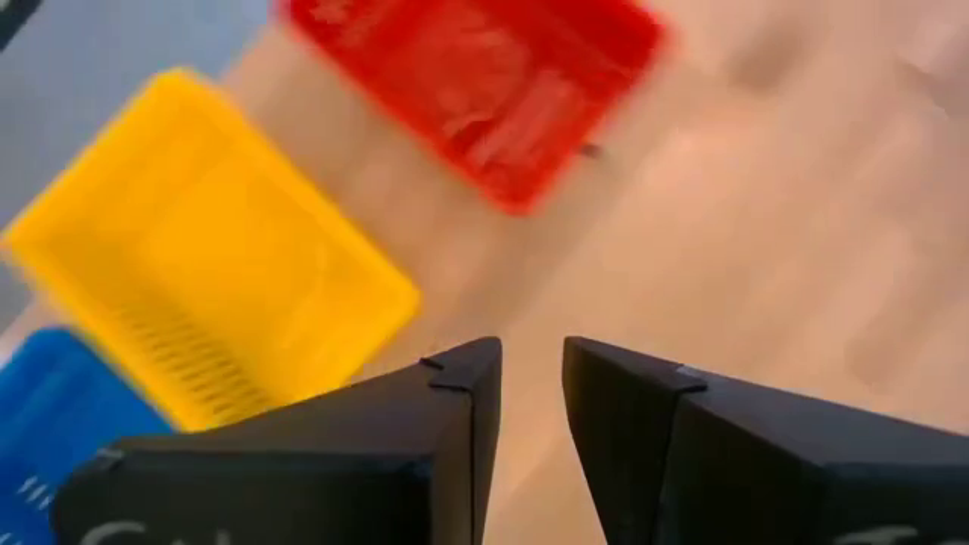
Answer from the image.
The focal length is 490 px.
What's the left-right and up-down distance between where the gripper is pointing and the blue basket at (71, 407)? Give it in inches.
Left by 9.4 inches and down by 4.0 inches.
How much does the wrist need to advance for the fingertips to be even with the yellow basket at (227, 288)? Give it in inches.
6.1 inches.
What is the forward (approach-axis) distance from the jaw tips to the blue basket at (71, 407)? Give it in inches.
5.0 inches.
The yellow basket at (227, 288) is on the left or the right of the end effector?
Left.
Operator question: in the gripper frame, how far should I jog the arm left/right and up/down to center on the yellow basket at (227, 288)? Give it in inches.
Left by 6.1 inches and down by 1.7 inches.
